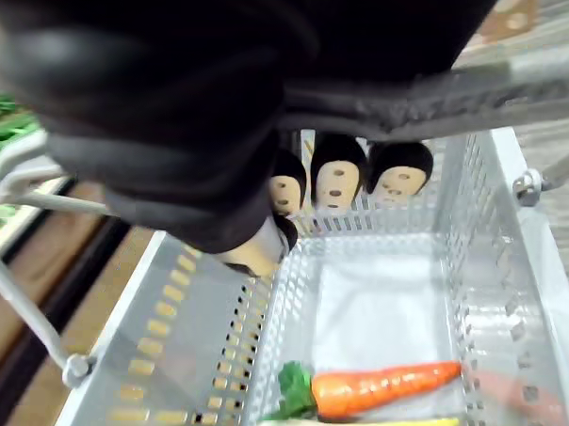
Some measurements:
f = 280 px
What depth does the camera see the spot at pixel x=174, y=215 at? Use a full sentence. Answer: As far as I can tell, the spot at pixel x=174, y=215 is 6.5cm from the camera.
please estimate depth for the spot at pixel x=532, y=242
Use a full sentence. Answer: The distance between the lens and the spot at pixel x=532, y=242 is 13.8cm.
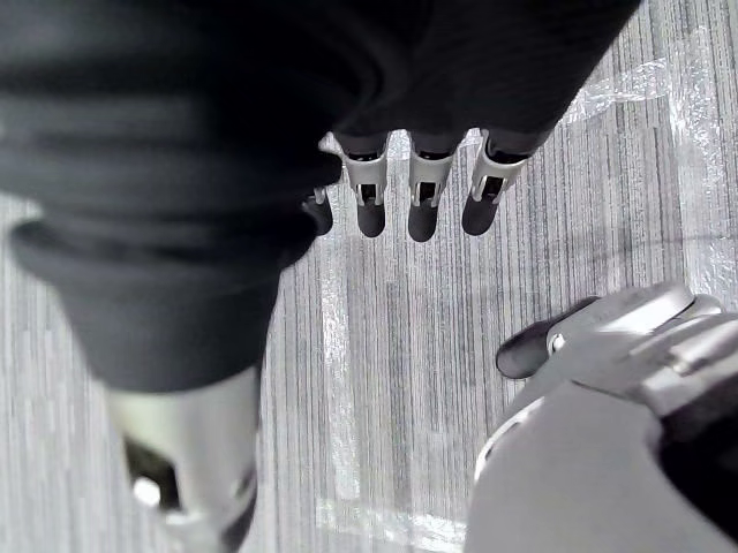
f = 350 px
What depth does the camera see the spot at pixel x=318, y=457 at? Use a full sentence. Answer: As far as I can tell, the spot at pixel x=318, y=457 is 66.5cm from the camera.
please estimate depth for the spot at pixel x=437, y=52
Use a full sentence. Answer: The distance between the lens and the spot at pixel x=437, y=52 is 7.0cm.
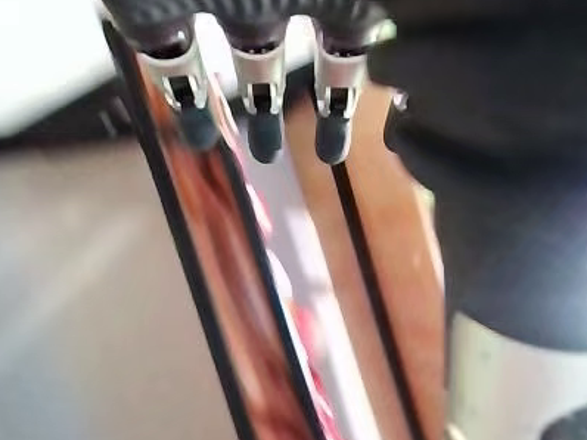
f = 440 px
What depth does the camera see the spot at pixel x=391, y=59 at? Use a full sentence. Answer: As far as I can tell, the spot at pixel x=391, y=59 is 6.8cm from the camera.
please estimate depth for the spot at pixel x=488, y=235
Use a full sentence. Answer: The distance between the lens and the spot at pixel x=488, y=235 is 6.4cm.
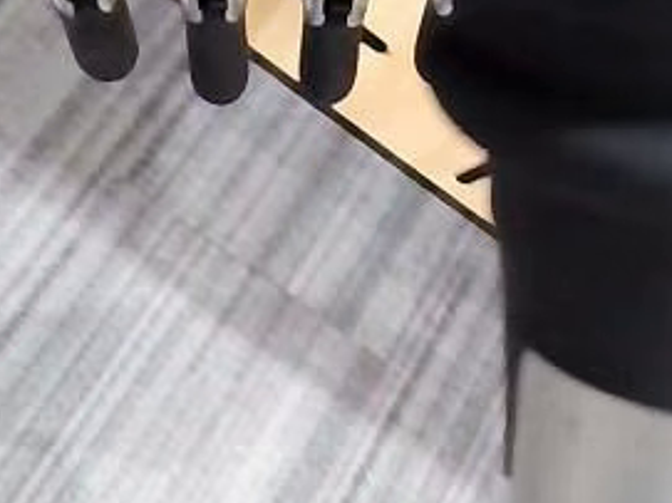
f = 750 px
What depth does the camera see the spot at pixel x=130, y=442 at? Use a full sentence. Answer: As far as I can tell, the spot at pixel x=130, y=442 is 56.7cm from the camera.
please estimate depth for the spot at pixel x=569, y=467
Use a full sentence. Answer: The distance between the lens and the spot at pixel x=569, y=467 is 7.7cm.
